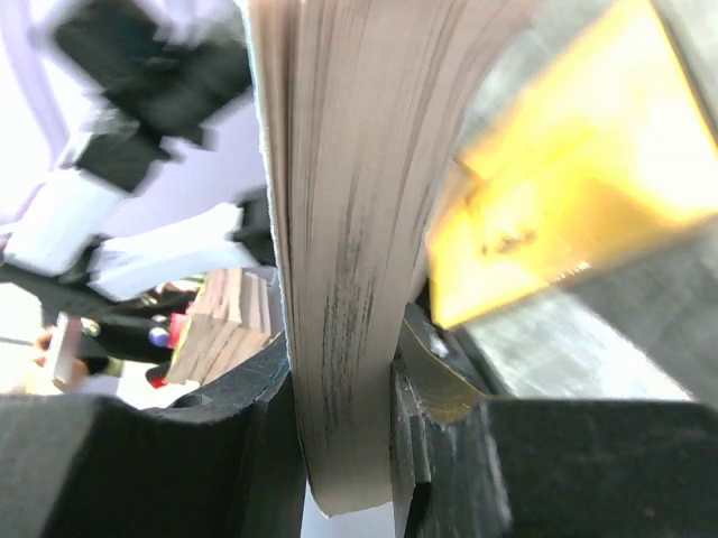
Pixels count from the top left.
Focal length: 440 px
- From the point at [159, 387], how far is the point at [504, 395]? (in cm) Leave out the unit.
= 81.7
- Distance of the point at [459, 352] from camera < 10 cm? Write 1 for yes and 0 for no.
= 0
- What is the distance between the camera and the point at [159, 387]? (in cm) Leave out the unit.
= 90.4
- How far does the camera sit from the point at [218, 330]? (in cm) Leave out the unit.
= 70.8
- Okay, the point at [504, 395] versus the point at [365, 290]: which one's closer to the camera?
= point at [365, 290]
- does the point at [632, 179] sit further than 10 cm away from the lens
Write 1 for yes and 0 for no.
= 1
